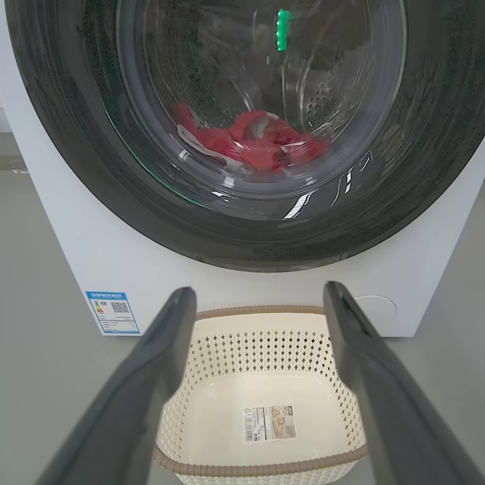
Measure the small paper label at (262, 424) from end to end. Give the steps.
Real size ≈ 7.6 cm
Edge pixels: (243, 426), (294, 421)
Size in the image = √((294 - 243)² + (426 - 421)²) = 51 px
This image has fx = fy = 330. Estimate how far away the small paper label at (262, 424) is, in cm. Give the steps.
Distance from the camera = focal length × real size / size in the image = 330 × 7.6 / 51 = 49.2 cm
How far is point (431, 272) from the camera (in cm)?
49.7
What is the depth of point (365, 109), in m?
0.384
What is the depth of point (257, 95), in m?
0.449
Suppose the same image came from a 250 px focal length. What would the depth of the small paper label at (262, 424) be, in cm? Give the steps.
Distance from the camera = focal length × real size / size in the image = 250 × 7.6 / 51 = 37.3 cm
